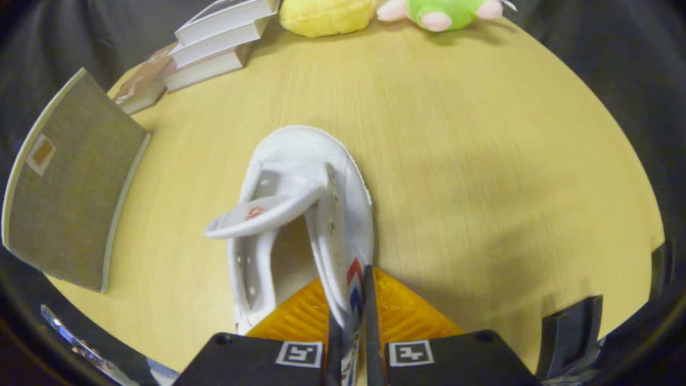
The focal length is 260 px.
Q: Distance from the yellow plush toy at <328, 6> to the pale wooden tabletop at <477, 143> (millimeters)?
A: 313 mm.
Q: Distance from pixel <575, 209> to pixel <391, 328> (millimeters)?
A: 206 mm.
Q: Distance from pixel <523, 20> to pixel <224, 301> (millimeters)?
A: 973 mm.
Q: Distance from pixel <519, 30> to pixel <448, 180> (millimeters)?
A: 447 mm.
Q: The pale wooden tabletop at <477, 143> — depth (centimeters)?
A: 21.4 cm.
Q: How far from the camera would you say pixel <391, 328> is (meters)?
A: 0.095 m.
